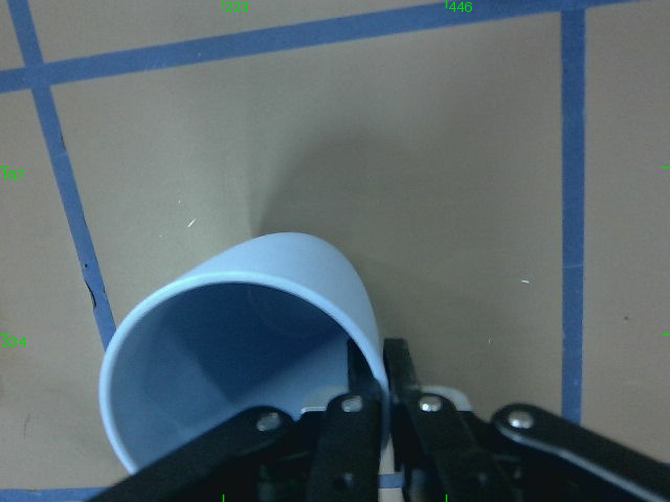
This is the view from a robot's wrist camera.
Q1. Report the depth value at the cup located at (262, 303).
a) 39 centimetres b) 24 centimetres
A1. b

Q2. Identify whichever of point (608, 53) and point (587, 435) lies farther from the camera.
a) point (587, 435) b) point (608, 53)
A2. b

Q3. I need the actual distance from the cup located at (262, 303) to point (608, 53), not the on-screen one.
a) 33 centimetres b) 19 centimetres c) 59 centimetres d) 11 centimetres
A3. b

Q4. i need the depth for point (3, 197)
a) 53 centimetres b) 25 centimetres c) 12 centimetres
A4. b

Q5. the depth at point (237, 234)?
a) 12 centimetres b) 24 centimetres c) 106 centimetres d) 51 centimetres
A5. b

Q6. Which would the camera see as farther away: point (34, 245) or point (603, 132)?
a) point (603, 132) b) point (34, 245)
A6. b

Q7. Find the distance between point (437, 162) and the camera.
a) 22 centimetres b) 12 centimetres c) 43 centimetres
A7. a

